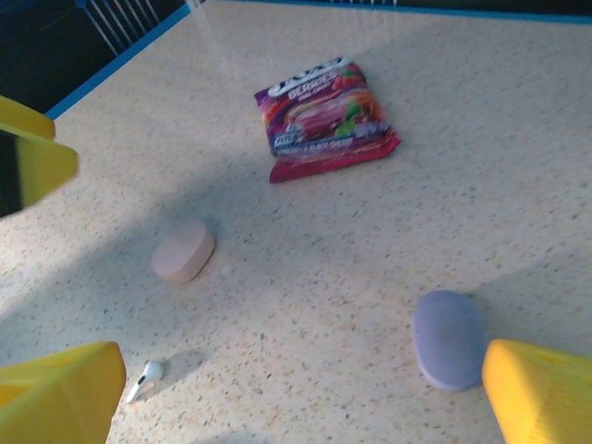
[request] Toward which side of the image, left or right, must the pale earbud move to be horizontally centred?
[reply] right
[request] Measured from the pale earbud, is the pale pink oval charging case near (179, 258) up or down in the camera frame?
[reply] up
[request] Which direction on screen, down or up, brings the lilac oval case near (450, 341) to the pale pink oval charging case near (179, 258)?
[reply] up
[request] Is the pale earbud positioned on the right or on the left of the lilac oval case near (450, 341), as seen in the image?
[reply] left
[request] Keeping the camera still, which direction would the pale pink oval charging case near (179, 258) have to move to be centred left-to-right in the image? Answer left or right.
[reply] right
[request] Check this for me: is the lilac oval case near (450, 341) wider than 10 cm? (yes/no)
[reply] no
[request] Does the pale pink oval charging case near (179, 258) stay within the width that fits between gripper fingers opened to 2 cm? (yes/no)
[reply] no
